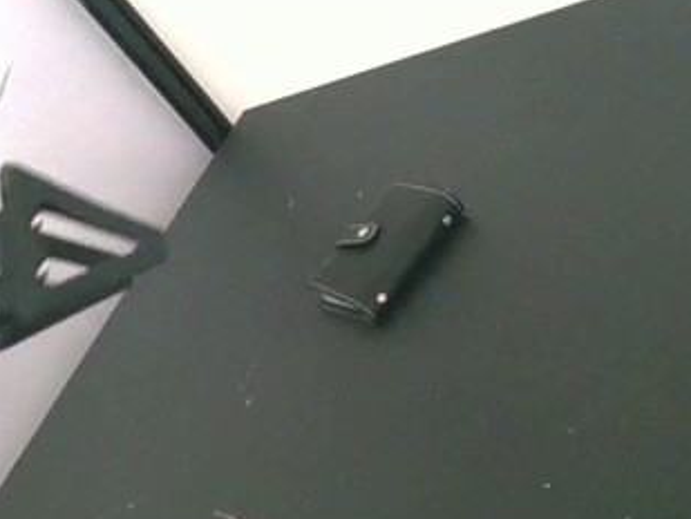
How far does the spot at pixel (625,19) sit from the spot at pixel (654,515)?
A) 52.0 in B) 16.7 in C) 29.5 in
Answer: B)
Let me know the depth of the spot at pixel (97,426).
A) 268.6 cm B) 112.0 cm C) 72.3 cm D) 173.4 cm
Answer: C)
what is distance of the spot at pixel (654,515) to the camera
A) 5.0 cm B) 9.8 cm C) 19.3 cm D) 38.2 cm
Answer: D)
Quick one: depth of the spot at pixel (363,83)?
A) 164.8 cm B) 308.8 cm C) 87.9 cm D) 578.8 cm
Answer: C)
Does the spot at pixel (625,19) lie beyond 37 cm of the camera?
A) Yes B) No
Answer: A)
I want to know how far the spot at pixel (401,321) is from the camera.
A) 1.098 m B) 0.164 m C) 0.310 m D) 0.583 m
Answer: D)
